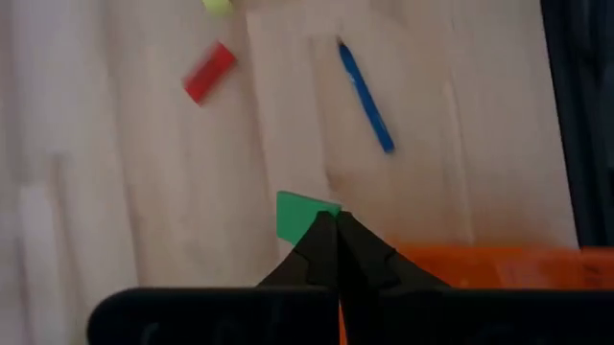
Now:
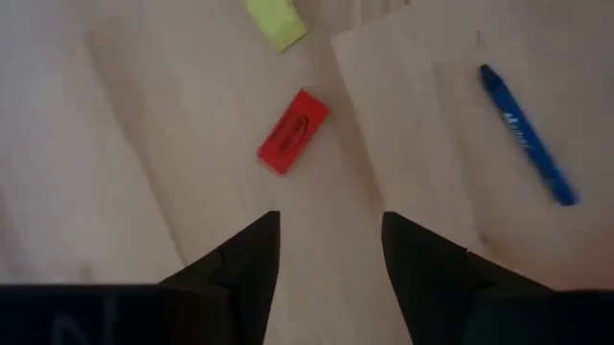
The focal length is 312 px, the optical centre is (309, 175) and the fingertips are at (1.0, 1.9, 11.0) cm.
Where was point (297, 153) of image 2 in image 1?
[208, 86]
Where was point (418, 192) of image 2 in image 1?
[287, 133]
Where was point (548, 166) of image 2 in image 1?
[373, 116]
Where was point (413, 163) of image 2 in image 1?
[286, 109]
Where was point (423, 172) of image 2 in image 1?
[292, 116]
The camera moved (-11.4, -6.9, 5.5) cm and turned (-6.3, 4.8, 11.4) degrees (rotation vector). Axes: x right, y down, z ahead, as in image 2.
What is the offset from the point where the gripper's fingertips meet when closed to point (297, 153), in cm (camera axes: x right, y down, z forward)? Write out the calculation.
Match in image 1: (208, 86)
Lens distortion: small
With the camera's turn undone = (208, 86) rotated by (6.3, -4.8, -11.4) degrees = (154, 70)
Parallax in x = 154 - 297 = -143 px
Pixels from centre = 154 - 309 = -155 px
Depth = (focal length * move right - pixels from centre * move ahead) / parallax = (312 * (-11.4) - (-155) * 5.5) / (-143) = (-3556.8 - (-852.5)) / (-143) = -2704.3 / (-143) = 18.9 cm
Right of the camera = (x - centre x) * depth / focal length = (297 - 309) * 18.9 / 312 = -0.7 cm
Down from the camera = (y - centre y) * depth / focal length = (153 - 175) * 18.9 / 312 = -1.3 cm
From the fingertips = (right, down, depth) - fingertips = (-0.7, -1.3, 18.9) - (1.0, 1.9, 11.0) = (-1.7, -3.2, 7.9) cm
If I closed now, would that point be between the fingertips? no
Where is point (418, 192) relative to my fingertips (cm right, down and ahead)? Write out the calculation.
Match in image 1: (287, 133)
Lens distortion: small
With the camera's turn undone = (287, 133) rotated by (6.3, -4.8, -11.4) degrees = (248, 105)
Parallax in x = 248 - 418 = -170 px
Pixels from centre = 248 - 309 = -61 px
Depth = (focal length * move right - pixels from centre * move ahead) / parallax = (312 * (-11.4) - (-61) * 5.5) / (-170) = (-3556.8 - (-335.5)) / (-170) = -3221.3 / (-170) = 18.9 cm
Right of the camera = (x - centre x) * depth / focal length = (418 - 309) * 18.9 / 312 = 6.6 cm
Down from the camera = (y - centre y) * depth / focal length = (192 - 175) * 18.9 / 312 = 1.0 cm
From the fingertips = (right, down, depth) - fingertips = (6.6, 1.0, 18.9) - (1.0, 1.9, 11.0) = (5.6, -0.9, 7.9) cm
If I closed now, would that point be between the fingertips? no
